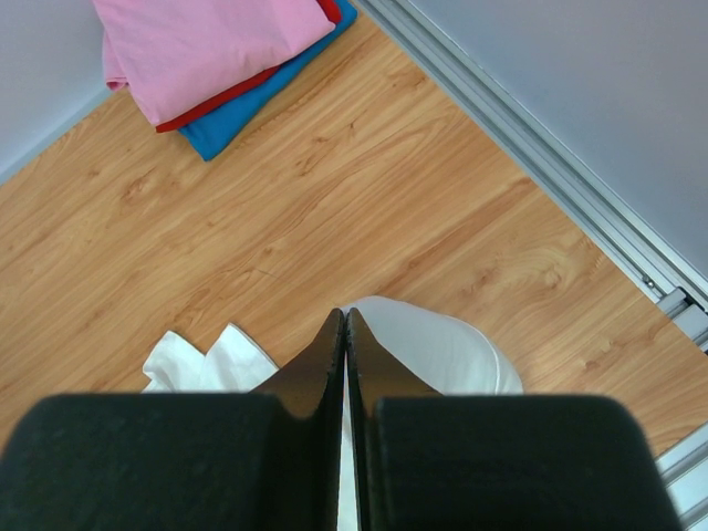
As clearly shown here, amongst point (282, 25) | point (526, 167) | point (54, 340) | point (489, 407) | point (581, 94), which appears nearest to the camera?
point (489, 407)

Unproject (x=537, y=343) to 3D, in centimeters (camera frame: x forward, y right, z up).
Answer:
(39.3, 17.3, -7.4)

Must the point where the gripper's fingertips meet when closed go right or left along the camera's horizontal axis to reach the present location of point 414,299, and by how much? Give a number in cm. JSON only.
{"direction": "right", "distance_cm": 6.6}

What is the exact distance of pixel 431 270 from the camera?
0.43m

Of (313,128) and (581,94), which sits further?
(313,128)

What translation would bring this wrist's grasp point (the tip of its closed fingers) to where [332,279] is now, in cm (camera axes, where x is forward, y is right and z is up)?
(30.2, -1.6, 0.4)

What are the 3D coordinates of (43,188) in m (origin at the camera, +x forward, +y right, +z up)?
(0.571, -0.412, 0.101)

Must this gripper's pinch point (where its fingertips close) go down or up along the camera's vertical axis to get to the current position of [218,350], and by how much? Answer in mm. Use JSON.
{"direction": "down", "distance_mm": 72}

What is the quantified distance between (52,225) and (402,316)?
473 millimetres

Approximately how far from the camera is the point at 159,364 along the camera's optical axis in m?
0.47

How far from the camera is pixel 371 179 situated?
0.47m

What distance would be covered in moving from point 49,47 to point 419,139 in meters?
0.47

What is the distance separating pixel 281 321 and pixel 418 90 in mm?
297

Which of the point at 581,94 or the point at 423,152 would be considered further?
the point at 423,152

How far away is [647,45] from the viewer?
297 mm

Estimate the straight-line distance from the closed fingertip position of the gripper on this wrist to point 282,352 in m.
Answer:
0.31

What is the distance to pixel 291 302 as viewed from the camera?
0.46 m

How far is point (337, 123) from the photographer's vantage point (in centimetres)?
49.2

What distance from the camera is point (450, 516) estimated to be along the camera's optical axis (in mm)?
28

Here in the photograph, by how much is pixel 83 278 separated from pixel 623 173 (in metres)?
0.61

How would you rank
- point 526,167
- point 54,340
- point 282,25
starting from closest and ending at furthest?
point 526,167 < point 282,25 < point 54,340

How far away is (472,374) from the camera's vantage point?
369 millimetres

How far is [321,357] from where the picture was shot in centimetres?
9.9

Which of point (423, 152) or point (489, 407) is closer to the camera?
point (489, 407)

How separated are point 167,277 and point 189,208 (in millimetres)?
85

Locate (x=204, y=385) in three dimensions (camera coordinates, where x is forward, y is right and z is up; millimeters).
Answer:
(449, -153, -128)

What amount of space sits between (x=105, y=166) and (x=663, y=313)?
2.123ft
